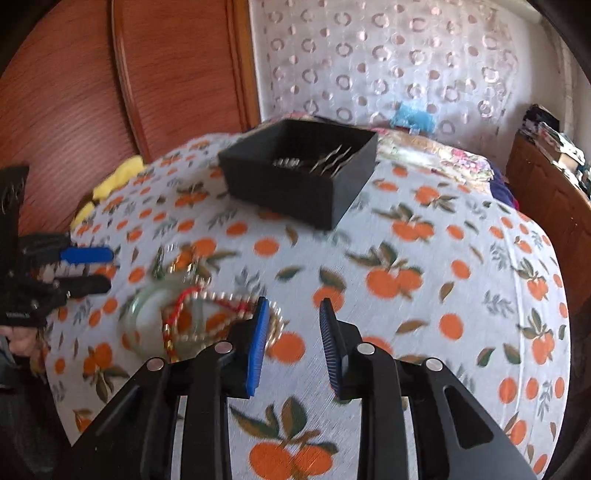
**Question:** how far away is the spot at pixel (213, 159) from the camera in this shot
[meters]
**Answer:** 0.331 meters

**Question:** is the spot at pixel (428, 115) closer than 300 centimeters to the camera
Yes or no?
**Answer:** Yes

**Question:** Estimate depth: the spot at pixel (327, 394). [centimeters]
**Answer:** 11.0 centimeters

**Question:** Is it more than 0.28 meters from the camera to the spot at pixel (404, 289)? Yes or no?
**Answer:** No

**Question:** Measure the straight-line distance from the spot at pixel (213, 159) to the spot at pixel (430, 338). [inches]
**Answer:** 14.4 inches

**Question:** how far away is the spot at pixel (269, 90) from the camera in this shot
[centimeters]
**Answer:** 185.2 centimeters

